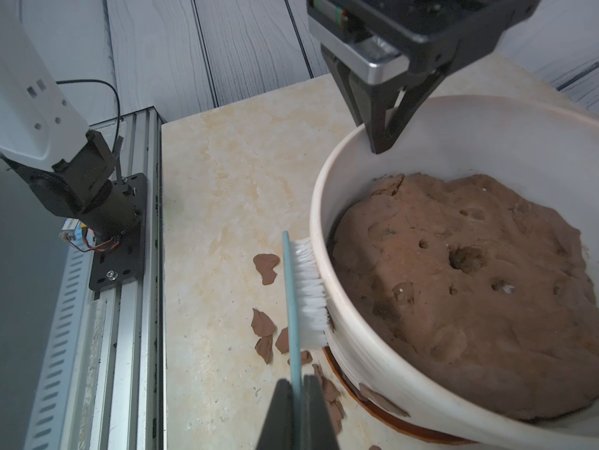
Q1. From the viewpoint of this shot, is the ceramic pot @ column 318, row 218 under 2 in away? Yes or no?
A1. No

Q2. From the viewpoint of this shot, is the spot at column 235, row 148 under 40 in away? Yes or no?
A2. Yes

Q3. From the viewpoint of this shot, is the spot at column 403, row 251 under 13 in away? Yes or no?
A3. Yes

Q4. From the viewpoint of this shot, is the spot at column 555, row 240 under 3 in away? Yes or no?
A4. No

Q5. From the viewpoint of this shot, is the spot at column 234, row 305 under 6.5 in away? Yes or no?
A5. No

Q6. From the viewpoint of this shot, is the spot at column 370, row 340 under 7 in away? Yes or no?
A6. Yes

